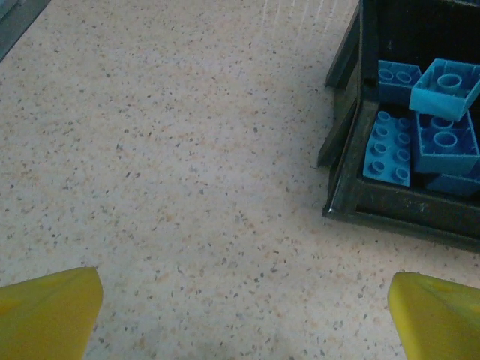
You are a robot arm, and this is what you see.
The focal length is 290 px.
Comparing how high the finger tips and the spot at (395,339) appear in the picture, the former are higher.
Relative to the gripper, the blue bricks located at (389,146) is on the right.
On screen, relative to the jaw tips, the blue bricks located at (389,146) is higher.
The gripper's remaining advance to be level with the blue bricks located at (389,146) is 12.8 cm.
